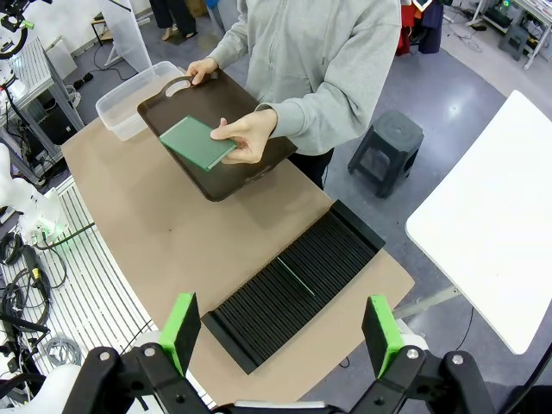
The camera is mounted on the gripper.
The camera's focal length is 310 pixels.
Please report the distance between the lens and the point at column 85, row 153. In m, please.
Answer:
0.969
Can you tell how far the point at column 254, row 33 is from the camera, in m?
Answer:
0.761
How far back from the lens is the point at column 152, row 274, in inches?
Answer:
31.1
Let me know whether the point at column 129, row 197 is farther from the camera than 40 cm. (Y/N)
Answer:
Y
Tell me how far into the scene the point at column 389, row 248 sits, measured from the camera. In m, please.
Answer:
1.758
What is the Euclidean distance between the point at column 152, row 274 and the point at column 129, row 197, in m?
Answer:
0.270
